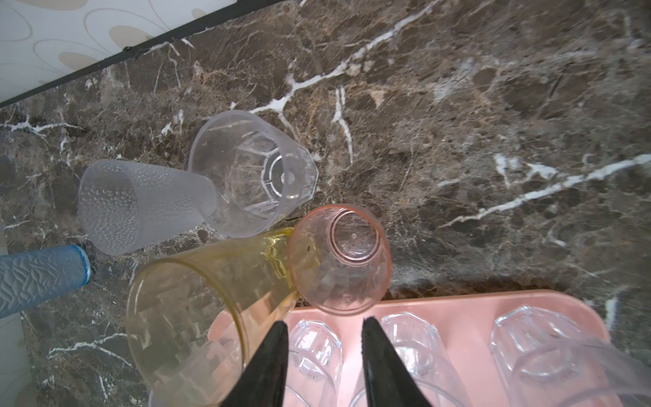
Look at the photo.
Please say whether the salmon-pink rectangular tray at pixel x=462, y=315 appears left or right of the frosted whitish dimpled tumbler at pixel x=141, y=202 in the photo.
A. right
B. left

A. right

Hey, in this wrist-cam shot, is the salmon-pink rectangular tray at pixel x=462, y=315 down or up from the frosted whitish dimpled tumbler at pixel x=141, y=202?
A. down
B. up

A. down

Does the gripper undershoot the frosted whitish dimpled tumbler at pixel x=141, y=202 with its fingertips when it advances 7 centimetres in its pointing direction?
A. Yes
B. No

A. Yes

